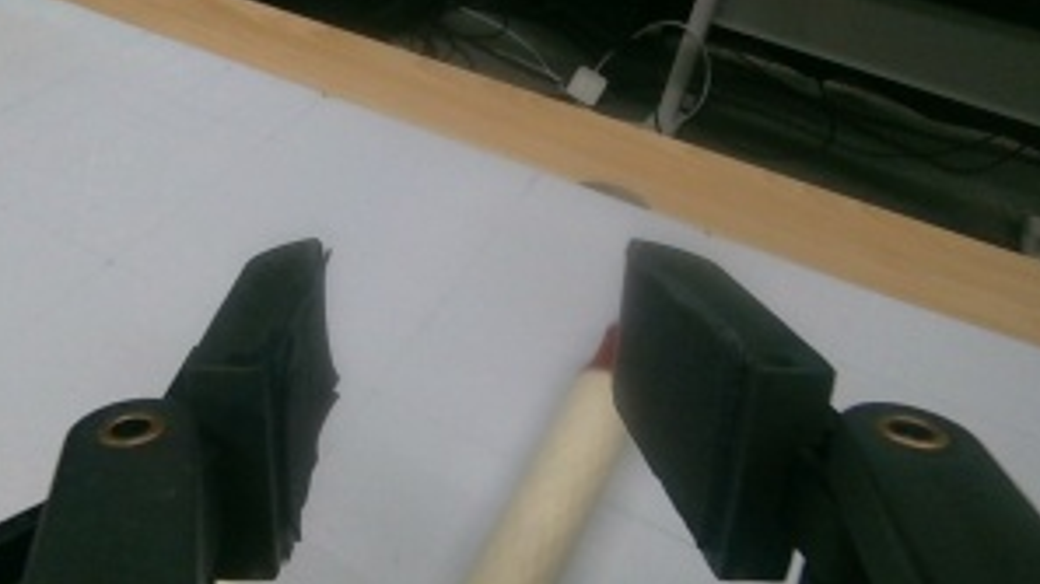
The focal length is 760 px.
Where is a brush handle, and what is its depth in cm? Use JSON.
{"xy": [512, 578], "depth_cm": 19.8}
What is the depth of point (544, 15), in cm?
186.7
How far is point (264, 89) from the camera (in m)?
0.39
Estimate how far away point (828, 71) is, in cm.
166.6
